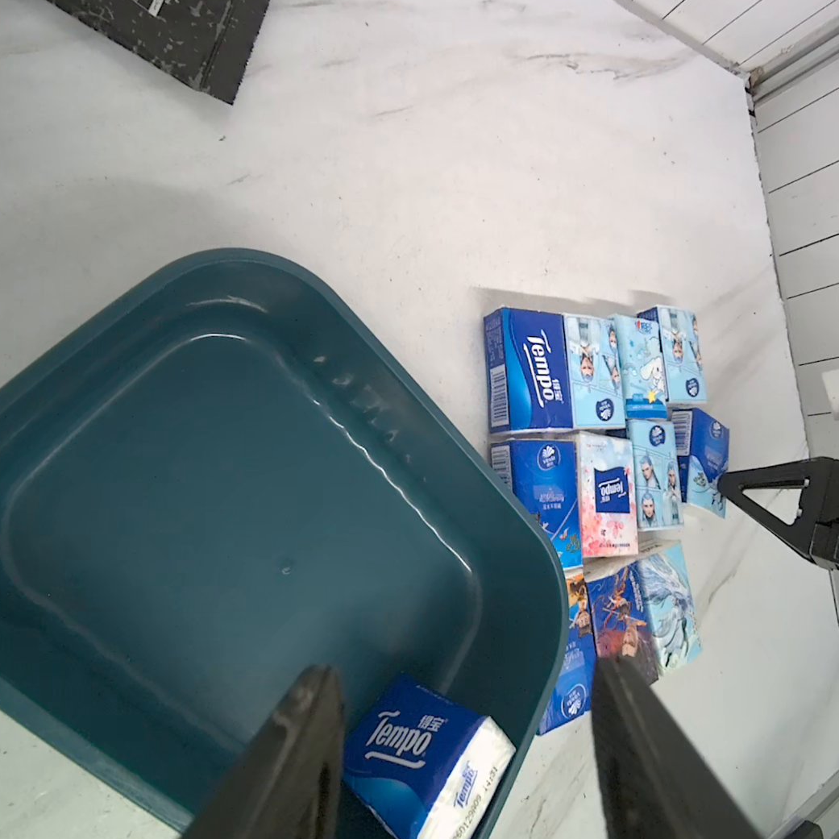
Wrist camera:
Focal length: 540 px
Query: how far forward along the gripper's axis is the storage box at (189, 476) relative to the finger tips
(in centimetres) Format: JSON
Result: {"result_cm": 13.6}
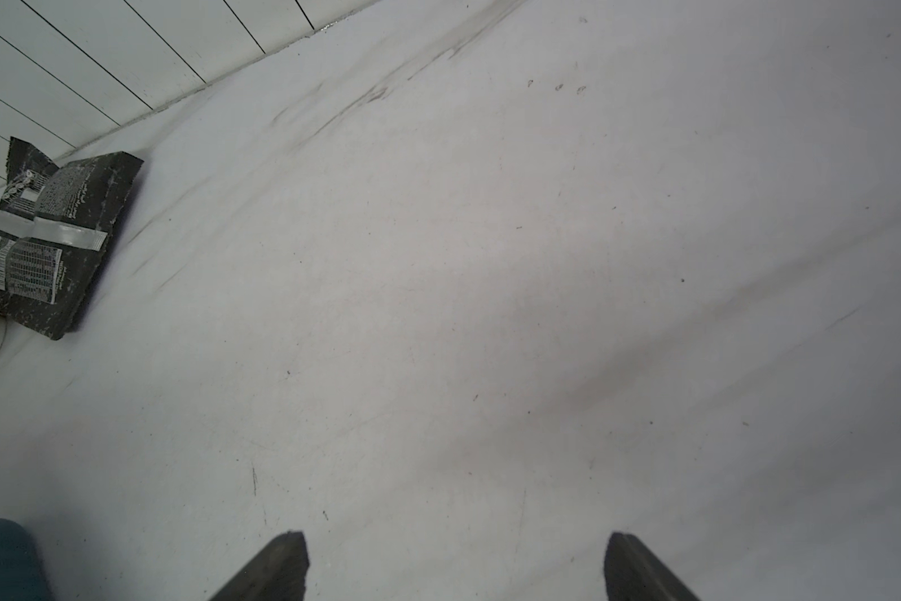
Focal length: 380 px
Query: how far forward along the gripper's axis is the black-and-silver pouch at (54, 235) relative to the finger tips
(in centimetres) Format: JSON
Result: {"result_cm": 26.6}
